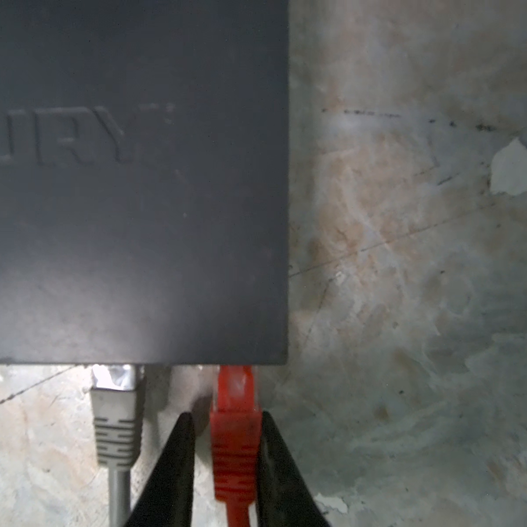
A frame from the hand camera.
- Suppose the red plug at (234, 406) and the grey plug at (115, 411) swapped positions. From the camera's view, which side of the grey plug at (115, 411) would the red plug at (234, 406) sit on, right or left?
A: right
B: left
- B
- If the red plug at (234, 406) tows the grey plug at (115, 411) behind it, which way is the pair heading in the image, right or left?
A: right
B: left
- A
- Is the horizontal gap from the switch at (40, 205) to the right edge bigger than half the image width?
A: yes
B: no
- A
